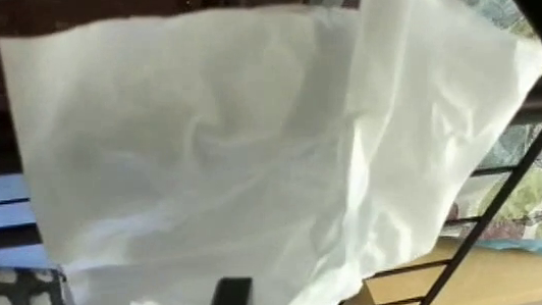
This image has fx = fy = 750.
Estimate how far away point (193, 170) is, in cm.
17.3
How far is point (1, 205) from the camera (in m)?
0.472
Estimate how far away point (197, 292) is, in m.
0.203
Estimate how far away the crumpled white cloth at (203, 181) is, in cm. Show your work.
Actual size ≈ 11.6 cm
Opposite edges: (36, 217), (514, 115)
Size in the image = √((514 - 36)² + (217 - 115)²) = 489 px
Depth = focal length · actual size / size in the image = 750 · 11.6 / 489 = 17.8 cm
